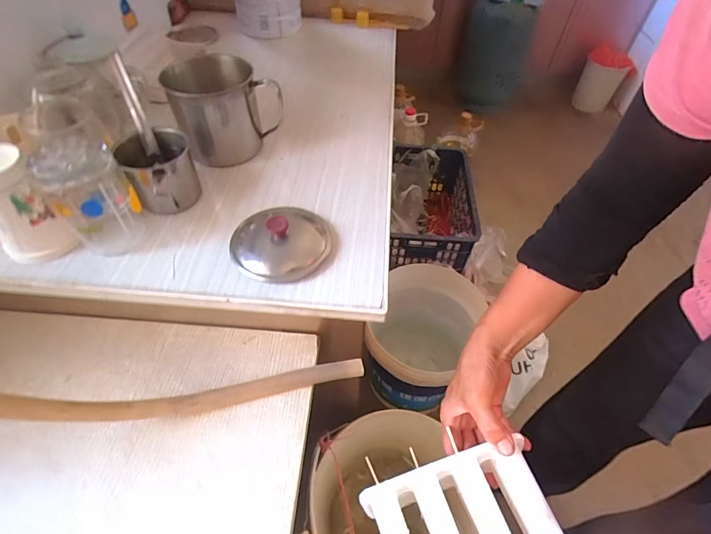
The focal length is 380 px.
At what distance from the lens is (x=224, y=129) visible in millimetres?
458

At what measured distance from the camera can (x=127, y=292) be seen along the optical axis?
36.1 centimetres

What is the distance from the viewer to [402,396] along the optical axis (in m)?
0.944

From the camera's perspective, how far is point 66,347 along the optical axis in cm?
50.1

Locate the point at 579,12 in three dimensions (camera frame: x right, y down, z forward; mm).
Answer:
(1259, -1432, 2117)

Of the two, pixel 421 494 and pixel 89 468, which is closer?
pixel 421 494

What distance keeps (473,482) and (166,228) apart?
1.335ft

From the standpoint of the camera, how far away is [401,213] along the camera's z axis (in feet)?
4.569

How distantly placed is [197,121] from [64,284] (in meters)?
0.223

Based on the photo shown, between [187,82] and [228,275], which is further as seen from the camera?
[187,82]

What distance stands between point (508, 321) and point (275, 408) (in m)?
0.288

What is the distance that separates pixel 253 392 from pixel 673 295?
0.566 metres

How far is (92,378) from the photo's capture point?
48.0 cm

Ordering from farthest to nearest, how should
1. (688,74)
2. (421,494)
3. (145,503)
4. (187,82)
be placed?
(187,82)
(145,503)
(421,494)
(688,74)

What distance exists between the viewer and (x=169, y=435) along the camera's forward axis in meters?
0.432

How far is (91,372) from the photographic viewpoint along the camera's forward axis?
0.485 m

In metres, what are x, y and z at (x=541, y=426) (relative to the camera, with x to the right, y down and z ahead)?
(0.416, 0.356, 0.839)

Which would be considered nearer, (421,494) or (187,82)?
(421,494)

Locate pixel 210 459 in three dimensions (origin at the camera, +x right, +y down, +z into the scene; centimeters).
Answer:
(-16.3, 21.6, 42.2)

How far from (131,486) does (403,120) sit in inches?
62.04

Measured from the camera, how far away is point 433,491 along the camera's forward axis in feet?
1.147

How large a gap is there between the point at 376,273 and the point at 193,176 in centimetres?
23.6

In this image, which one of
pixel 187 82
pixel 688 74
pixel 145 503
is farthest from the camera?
pixel 187 82
